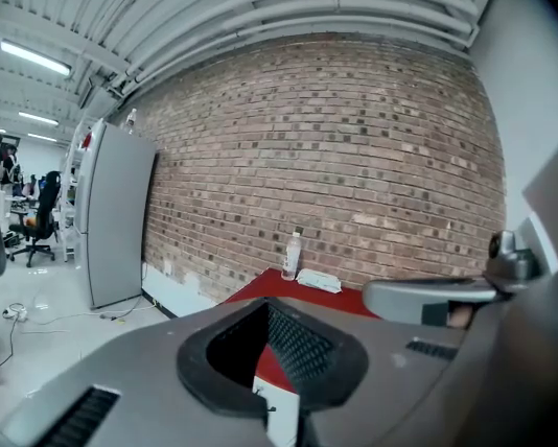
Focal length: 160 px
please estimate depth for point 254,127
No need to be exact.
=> 0.88 meters
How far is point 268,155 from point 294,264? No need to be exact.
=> 0.62 meters
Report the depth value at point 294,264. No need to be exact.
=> 0.71 meters
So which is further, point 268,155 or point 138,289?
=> point 138,289
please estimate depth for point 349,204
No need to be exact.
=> 0.75 meters
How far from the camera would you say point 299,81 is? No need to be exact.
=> 0.80 meters
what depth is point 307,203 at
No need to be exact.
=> 0.81 meters
